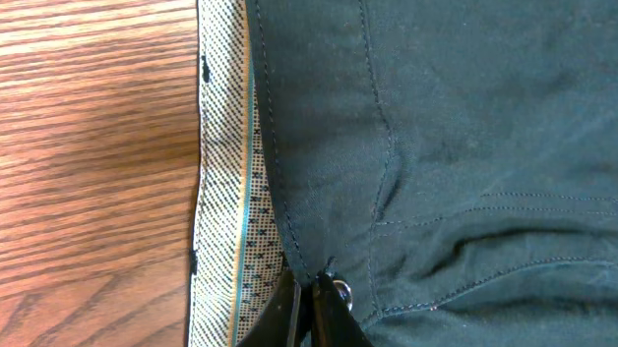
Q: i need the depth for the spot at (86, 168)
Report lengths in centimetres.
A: 12.6 cm, roughly.
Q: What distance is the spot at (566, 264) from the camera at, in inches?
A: 6.9 in.
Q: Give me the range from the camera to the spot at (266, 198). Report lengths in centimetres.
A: 13.5 cm, roughly.
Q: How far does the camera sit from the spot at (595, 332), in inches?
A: I'd estimate 7.4 in.
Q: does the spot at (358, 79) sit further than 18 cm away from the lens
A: No
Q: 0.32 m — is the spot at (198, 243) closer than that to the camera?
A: Yes
